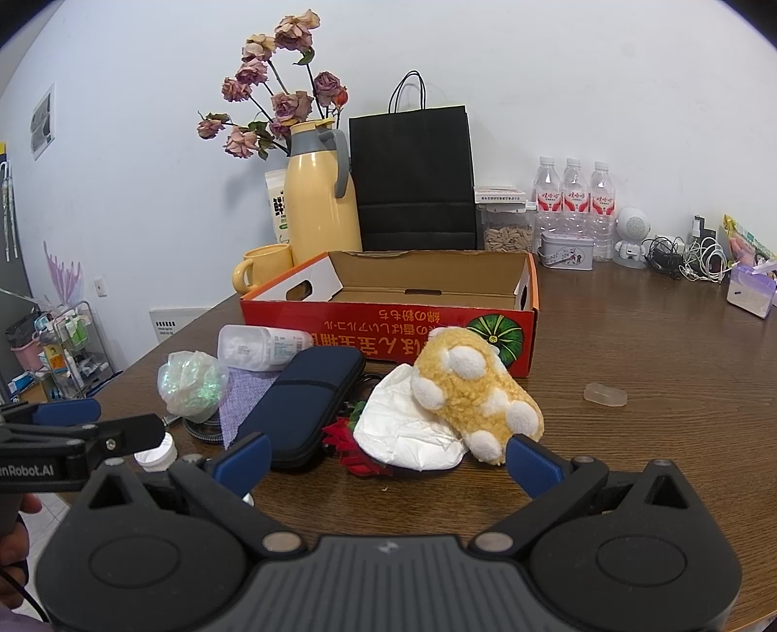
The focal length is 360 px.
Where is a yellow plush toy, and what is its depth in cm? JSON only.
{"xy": [460, 378], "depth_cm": 22.4}
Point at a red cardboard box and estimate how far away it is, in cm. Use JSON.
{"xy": [352, 310], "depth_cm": 35.8}
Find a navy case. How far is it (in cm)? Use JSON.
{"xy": [306, 395], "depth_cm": 27.7}
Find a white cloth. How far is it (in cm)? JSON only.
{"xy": [395, 430], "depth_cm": 22.4}
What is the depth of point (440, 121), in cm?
60.1
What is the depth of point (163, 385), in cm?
25.8
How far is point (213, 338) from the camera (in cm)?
50.3
